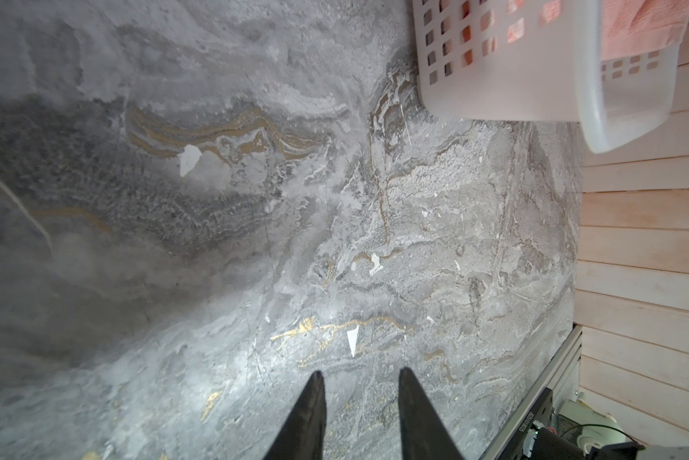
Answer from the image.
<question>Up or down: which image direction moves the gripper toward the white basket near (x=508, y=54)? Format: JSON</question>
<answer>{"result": "up"}</answer>
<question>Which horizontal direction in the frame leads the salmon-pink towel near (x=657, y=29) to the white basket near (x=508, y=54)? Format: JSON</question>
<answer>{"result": "left"}</answer>
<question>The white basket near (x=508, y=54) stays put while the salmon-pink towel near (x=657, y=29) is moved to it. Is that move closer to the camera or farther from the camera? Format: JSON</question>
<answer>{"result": "closer"}</answer>
